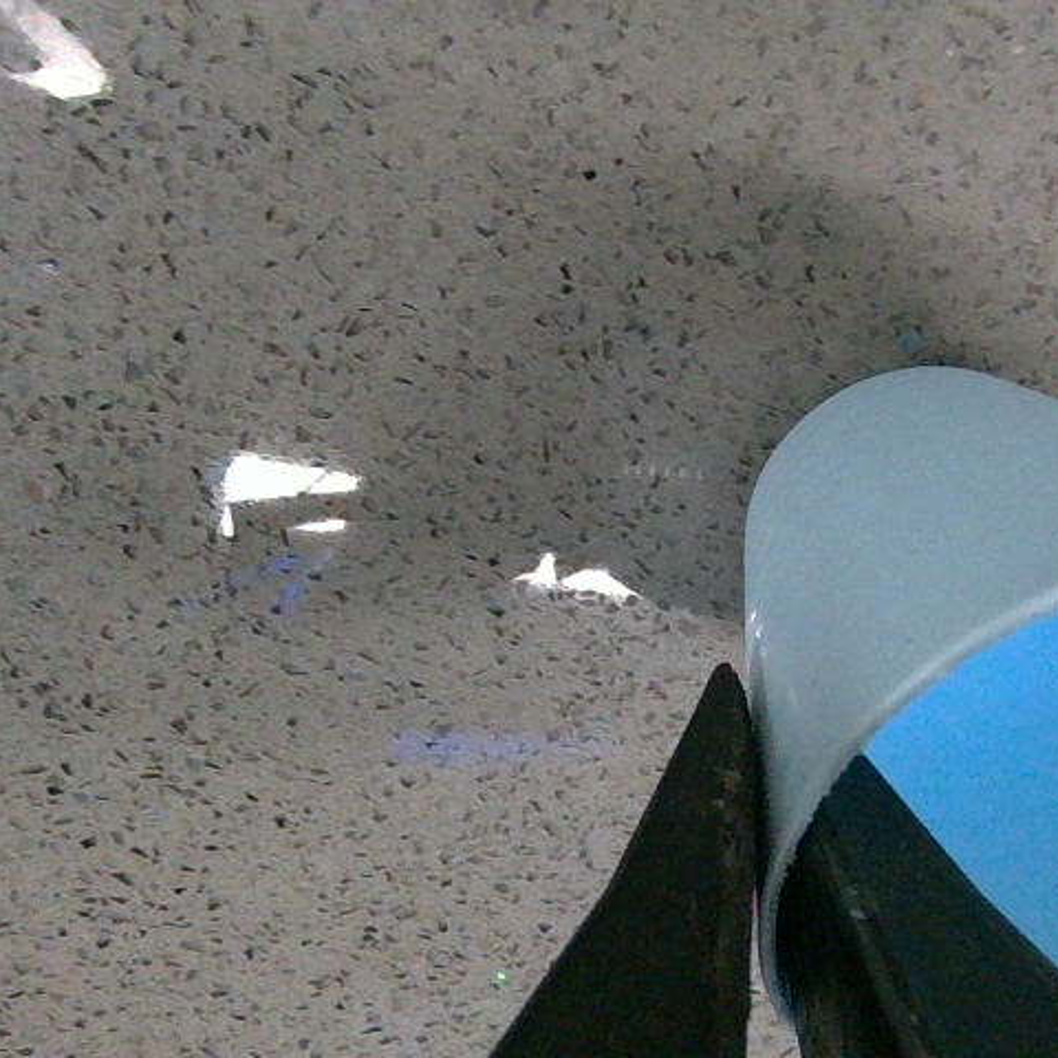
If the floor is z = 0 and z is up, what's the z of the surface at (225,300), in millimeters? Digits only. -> 0
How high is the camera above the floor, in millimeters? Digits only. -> 151
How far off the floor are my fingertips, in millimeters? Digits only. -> 63
